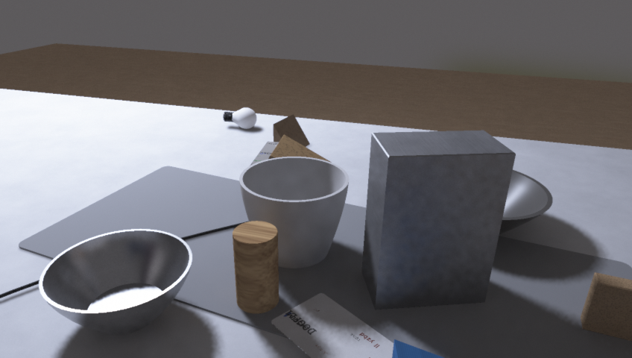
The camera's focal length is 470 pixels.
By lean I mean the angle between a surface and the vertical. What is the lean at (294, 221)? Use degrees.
9

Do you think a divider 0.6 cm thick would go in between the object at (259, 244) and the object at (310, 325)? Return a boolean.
true

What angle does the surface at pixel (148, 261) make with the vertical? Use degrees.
35

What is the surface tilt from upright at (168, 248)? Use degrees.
26

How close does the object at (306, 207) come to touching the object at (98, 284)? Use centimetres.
5.9

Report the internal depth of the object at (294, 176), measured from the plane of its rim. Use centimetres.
7.3

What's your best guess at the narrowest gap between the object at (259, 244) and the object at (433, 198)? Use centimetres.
7.5

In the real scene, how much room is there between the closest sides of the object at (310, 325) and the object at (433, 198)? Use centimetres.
1.7

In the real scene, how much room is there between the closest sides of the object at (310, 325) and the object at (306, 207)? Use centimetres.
3.8

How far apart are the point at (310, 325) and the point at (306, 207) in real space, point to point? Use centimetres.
9.2

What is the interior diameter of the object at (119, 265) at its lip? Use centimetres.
10.1

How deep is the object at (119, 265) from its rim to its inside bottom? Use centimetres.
3.7

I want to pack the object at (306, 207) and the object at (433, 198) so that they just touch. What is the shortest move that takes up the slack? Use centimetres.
2.3

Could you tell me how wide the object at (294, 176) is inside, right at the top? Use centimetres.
9.2

